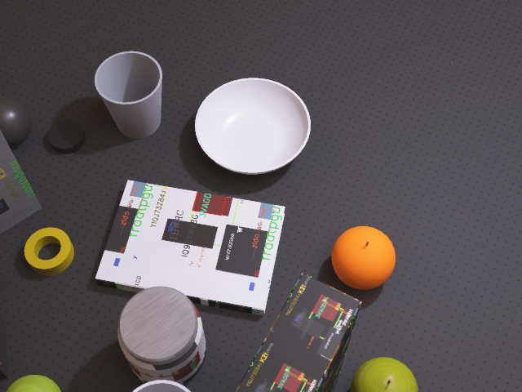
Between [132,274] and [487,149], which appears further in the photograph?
[487,149]

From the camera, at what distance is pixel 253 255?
87.5 centimetres

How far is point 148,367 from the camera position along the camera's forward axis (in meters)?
0.748

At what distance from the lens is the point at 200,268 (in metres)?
0.867

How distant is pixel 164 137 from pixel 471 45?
0.462 meters

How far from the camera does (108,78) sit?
94.6 cm

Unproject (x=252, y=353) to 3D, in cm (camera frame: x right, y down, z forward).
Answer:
(-1.0, 17.8, 83.4)

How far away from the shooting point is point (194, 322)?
0.752 meters

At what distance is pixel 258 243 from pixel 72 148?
28.3cm

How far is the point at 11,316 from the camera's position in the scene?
0.856 metres

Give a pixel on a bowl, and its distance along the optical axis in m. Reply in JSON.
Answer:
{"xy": [253, 126], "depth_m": 0.986}

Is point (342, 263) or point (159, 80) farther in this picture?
point (159, 80)

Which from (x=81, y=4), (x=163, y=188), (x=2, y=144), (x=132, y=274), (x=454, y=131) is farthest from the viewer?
(x=81, y=4)

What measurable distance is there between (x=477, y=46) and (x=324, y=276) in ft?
1.408

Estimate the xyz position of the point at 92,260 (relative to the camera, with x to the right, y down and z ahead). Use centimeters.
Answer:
(-20.4, 7.8, 89.2)

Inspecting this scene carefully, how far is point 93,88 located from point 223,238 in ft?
1.006

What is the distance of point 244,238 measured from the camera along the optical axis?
0.886m

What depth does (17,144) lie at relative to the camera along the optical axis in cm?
95.3
